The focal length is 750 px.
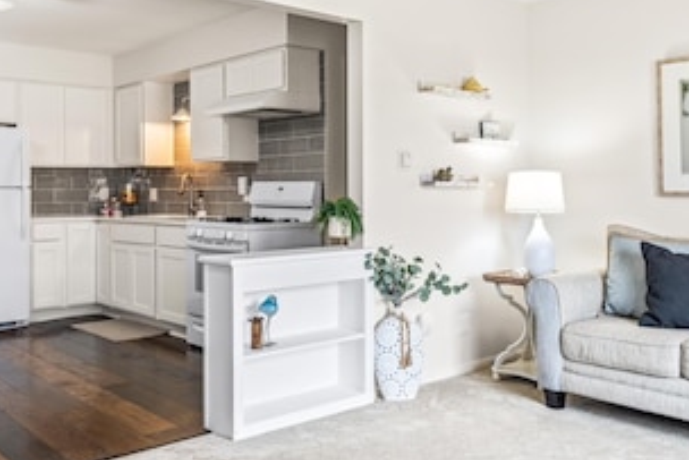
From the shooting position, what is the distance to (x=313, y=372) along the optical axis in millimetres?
4137

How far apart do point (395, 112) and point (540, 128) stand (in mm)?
1301

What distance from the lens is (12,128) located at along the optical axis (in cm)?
636

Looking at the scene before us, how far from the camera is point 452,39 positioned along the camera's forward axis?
465cm

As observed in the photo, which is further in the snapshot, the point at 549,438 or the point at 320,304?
the point at 320,304

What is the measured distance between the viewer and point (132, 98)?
267 inches

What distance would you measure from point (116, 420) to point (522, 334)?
264cm

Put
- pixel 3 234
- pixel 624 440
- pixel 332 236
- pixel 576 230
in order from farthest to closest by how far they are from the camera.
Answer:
pixel 3 234
pixel 576 230
pixel 332 236
pixel 624 440

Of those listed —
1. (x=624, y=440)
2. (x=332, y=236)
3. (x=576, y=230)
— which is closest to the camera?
(x=624, y=440)

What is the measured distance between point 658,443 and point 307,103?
9.93 feet

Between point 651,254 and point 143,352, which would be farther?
point 143,352

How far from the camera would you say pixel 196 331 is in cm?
543

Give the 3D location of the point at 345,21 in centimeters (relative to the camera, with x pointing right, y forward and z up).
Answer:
(0, 413, 113)

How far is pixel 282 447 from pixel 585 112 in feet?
9.58

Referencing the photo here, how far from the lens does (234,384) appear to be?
11.6 feet

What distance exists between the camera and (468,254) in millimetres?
4759

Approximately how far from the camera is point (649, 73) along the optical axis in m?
4.57

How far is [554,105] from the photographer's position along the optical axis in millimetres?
5030

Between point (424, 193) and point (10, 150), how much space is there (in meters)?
3.65

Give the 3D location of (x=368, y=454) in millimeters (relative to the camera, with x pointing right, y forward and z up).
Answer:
(104, 3313, -992)

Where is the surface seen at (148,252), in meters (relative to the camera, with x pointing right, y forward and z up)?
(-1.63, 6.26, -0.19)

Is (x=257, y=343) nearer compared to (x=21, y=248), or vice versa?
(x=257, y=343)

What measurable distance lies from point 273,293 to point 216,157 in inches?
87.3
